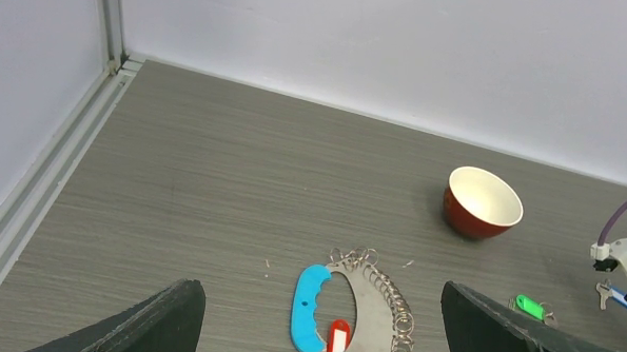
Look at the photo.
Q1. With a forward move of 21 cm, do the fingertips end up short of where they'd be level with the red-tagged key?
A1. Nope

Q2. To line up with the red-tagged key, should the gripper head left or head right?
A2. Right

